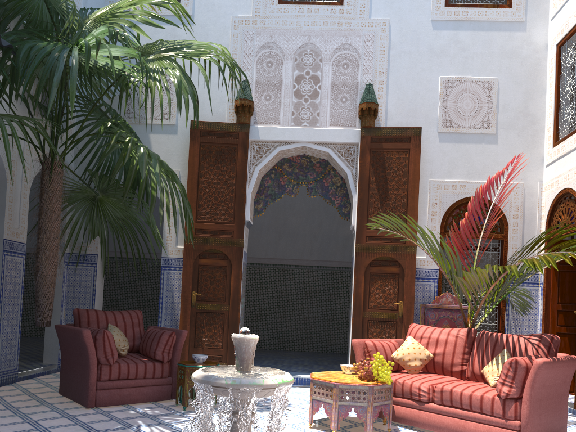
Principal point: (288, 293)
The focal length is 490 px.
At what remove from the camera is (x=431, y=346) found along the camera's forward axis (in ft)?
11.8

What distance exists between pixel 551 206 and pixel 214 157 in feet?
10.5

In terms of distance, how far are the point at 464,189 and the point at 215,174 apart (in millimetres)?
2421

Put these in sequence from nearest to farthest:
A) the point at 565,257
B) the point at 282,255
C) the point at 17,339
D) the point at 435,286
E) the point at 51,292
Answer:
1. the point at 565,257
2. the point at 51,292
3. the point at 17,339
4. the point at 435,286
5. the point at 282,255

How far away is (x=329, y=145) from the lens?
4.85m

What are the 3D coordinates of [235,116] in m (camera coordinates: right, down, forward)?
(-0.52, -1.76, 4.89)

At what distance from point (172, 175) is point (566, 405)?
3174mm

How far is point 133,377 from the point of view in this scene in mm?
3504

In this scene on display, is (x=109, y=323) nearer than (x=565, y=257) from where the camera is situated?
No

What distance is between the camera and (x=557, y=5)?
181 inches

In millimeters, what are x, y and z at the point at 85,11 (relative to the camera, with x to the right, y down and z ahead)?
(-1800, -2506, 4373)

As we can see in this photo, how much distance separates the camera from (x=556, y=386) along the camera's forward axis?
9.56 feet

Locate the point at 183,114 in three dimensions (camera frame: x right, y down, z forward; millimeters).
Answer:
(-1044, -1794, 4929)

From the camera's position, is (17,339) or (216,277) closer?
(17,339)

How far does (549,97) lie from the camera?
468 cm

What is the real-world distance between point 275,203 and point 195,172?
9.69 feet

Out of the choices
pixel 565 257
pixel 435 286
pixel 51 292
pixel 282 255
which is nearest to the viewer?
pixel 565 257

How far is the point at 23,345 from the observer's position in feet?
21.1

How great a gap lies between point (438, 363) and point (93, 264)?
3426 mm

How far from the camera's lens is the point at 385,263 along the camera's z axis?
469cm

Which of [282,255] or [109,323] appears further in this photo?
[282,255]

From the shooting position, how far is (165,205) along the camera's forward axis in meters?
4.90

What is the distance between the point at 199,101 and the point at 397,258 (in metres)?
2.50
